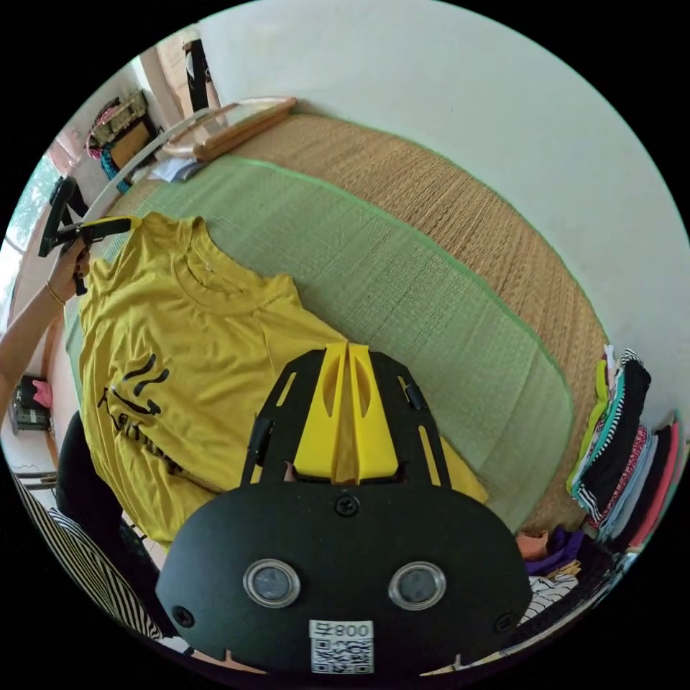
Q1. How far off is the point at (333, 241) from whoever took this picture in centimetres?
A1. 26.2

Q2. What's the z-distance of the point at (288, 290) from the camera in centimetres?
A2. 24.3

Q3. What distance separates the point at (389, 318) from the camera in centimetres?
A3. 24.9

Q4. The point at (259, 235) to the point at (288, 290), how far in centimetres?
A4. 11.9

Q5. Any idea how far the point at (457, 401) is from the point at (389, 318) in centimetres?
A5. 14.1

